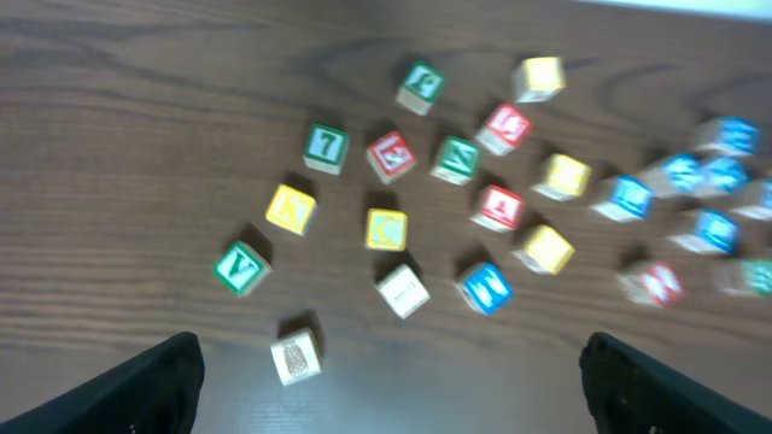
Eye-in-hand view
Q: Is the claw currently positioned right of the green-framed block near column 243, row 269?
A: Yes.
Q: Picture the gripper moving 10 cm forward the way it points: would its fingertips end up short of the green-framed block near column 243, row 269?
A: Yes.
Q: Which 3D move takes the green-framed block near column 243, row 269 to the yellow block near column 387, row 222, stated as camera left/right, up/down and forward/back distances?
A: 11.0 cm right / 3.6 cm up / 1.8 cm forward.
